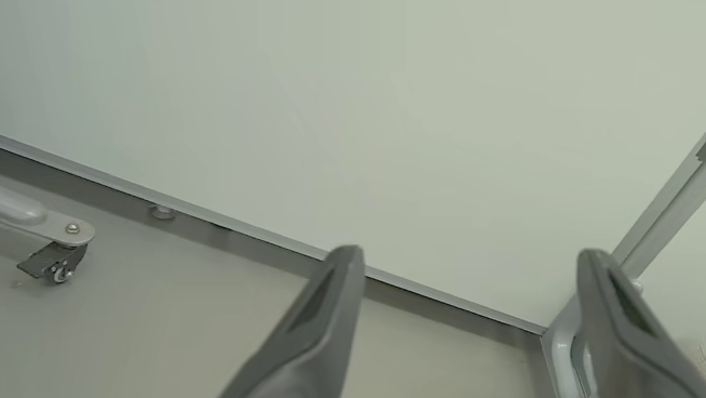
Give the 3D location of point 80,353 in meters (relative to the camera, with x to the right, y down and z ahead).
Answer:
(-0.313, 0.180, 0.666)

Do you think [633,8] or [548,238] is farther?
[548,238]

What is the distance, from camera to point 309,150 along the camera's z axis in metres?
0.765

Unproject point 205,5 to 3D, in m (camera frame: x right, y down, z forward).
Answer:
(-0.169, -0.227, 0.682)

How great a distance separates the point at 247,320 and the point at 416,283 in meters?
0.265

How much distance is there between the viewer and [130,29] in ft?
2.318

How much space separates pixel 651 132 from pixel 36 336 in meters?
0.824

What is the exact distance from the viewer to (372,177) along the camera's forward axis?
776mm

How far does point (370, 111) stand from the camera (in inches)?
28.65

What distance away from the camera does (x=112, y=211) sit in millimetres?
876

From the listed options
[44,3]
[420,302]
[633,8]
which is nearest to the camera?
[633,8]

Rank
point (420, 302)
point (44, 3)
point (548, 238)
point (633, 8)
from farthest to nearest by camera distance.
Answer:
point (420, 302), point (548, 238), point (44, 3), point (633, 8)

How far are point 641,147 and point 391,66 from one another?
1.226ft

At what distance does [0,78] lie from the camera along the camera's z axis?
0.756 meters

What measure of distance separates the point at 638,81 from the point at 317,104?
0.430m

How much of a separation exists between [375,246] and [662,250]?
46.8 cm

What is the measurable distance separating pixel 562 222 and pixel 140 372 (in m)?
0.609

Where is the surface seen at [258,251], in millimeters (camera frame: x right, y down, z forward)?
(-151, 88, 919)

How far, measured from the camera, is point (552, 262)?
2.688 ft

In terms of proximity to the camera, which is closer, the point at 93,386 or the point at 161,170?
the point at 93,386

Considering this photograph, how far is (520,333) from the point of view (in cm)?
97.9

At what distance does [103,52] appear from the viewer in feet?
2.381

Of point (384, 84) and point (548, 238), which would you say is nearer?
point (384, 84)
